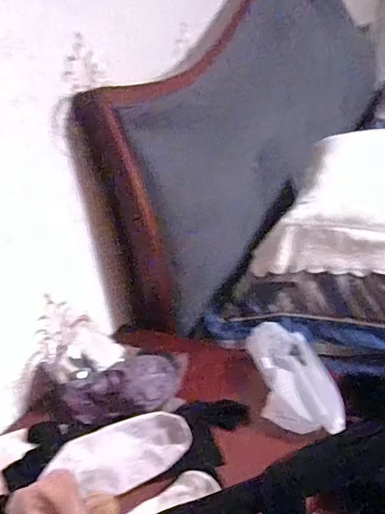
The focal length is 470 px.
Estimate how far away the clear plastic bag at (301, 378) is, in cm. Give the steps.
Opposite edges: (296, 332), (297, 434)
Actual size ≈ 15.4 cm
Size in pixels = sqrt((297 - 296)^2 + (434 - 332)^2) = 102 px
Depth = focal length * actual size / size in pixels = 470 * 15.4 / 102 = 71.0 cm
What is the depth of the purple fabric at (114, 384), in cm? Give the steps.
Opposite edges: (46, 403), (183, 367)
Actual size ≈ 21.0 cm
Size in pixels = sqrt((183 - 46)^2 + (403 - 367)^2) = 142 px
Depth = focal length * actual size / size in pixels = 470 * 21.0 / 142 = 69.5 cm
